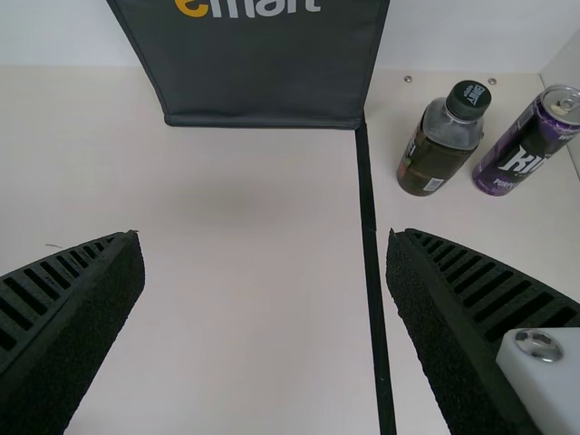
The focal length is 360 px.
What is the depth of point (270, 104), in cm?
50.6
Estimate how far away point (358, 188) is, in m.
0.500
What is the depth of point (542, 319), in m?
0.071
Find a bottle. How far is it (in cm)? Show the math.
Pixel: (442, 139)
Edge pixels: (418, 125), (473, 152)
Size in the image = √((473 - 418)² + (152 - 125)²) = 61 px
Physical size ≈ 6.7 cm
Distance = focal length · physical size / size in the image = 360 · 6.7 / 61 = 39.5 cm
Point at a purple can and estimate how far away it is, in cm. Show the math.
Pixel: (529, 140)
Edge pixels: (514, 121), (546, 158)
Size in the image = √((546 - 514)² + (158 - 121)²) = 49 px
Physical size ≈ 5.5 cm
Distance = focal length · physical size / size in the image = 360 · 5.5 / 49 = 40.4 cm
